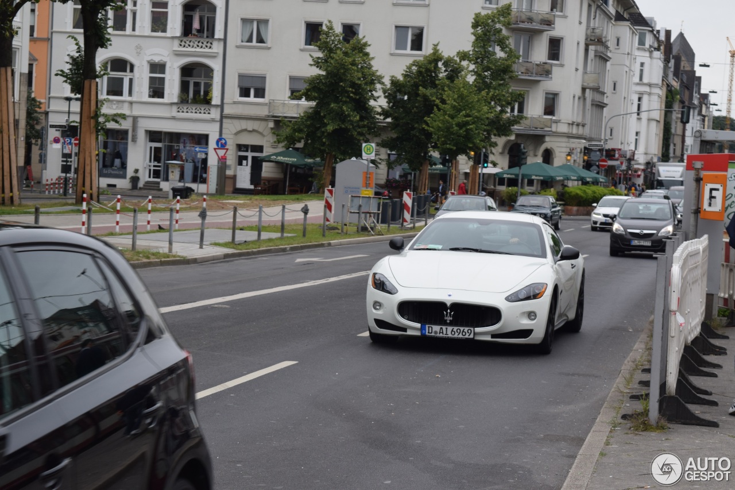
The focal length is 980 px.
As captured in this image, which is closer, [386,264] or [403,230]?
[386,264]

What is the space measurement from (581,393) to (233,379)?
301 centimetres

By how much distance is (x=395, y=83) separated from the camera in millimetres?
58719

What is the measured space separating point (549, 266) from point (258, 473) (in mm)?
5747

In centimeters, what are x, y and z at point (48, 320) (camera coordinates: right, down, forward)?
(-97, 23, 299)

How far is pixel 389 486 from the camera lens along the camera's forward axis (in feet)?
18.3

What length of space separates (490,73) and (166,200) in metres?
26.2

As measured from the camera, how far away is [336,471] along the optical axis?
19.0 feet

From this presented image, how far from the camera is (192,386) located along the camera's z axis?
3.91m

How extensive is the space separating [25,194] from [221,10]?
75.0 feet

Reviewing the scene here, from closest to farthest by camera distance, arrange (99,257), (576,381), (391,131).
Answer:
(99,257)
(576,381)
(391,131)

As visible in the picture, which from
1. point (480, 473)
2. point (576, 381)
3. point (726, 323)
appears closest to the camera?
point (480, 473)

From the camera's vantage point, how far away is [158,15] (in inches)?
2443

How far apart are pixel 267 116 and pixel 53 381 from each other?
6178cm

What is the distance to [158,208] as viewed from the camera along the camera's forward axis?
35.8 meters

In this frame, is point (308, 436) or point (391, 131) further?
point (391, 131)

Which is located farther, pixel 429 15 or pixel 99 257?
pixel 429 15

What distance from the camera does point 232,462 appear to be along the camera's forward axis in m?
5.87

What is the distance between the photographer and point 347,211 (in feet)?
104

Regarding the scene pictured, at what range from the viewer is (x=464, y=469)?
19.6ft

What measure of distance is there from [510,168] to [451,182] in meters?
7.78

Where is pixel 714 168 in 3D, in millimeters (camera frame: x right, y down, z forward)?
(4651, -1023, 13102)

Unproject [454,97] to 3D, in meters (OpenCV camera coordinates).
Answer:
(4.61, -7.79, 51.84)
